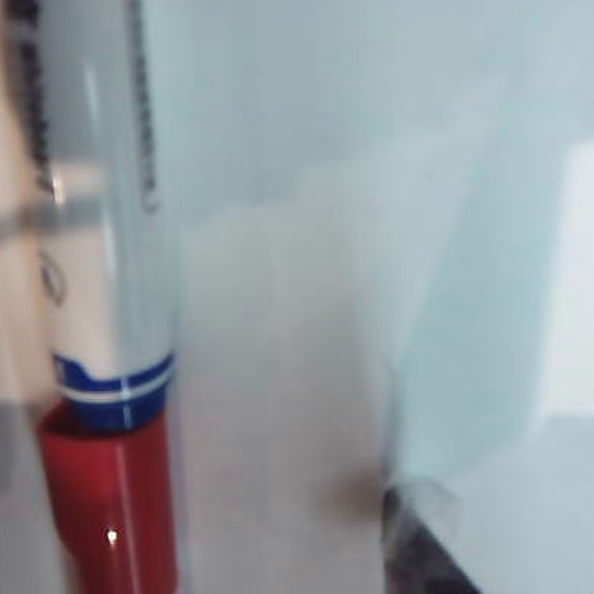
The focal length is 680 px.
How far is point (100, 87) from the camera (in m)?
0.07
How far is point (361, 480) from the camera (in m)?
0.10
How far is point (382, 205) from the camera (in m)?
0.09
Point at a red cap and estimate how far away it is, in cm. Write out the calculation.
Position in the image: (109, 480)
Opposite edges: (51, 503), (171, 494)
Size in the image = sqrt((171 - 51)^2 + (503 - 494)^2) = 120 px
Physical size: about 1.6 cm
Distance from the camera = focal length * physical size / size in the image = 680 * 1.6 / 120 = 9.1 cm
